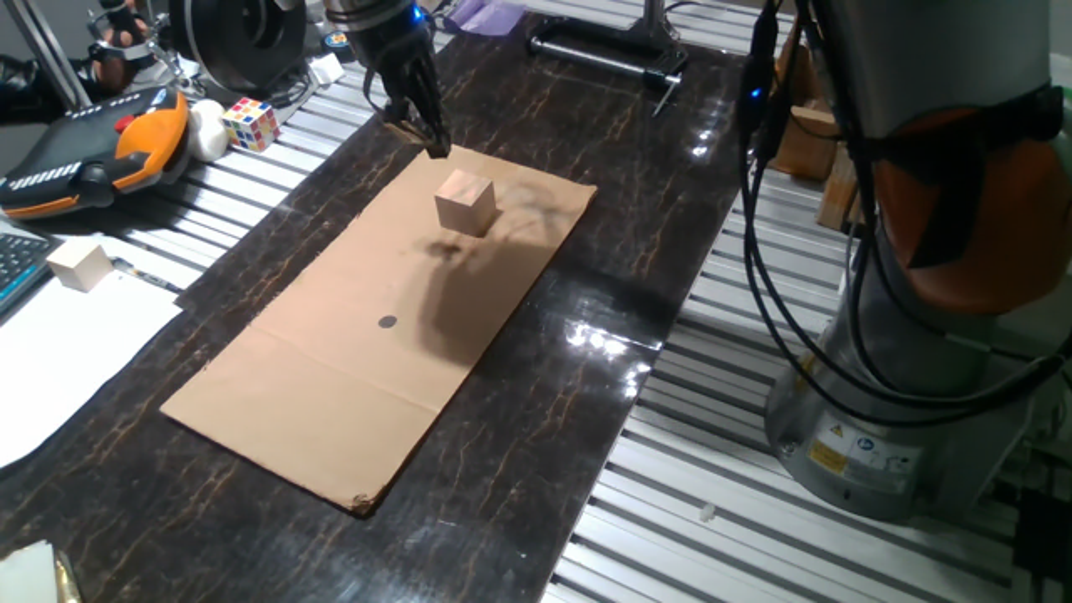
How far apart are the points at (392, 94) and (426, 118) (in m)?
0.05
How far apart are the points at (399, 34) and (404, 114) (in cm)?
7.2
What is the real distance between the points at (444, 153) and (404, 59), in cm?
12.9
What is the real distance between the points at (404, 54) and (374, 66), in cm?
3.1
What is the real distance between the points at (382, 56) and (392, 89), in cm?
3.5
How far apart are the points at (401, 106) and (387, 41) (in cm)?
6.4
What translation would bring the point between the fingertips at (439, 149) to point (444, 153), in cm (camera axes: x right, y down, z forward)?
0.7, 0.6, -1.3
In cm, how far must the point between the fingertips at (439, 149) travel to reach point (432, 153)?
2.1
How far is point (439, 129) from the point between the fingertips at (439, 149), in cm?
2.4
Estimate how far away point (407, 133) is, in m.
0.78
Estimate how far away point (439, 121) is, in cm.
81.9
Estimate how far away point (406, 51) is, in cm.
71.8
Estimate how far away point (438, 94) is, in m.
0.82
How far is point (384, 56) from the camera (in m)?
0.71
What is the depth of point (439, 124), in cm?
82.2
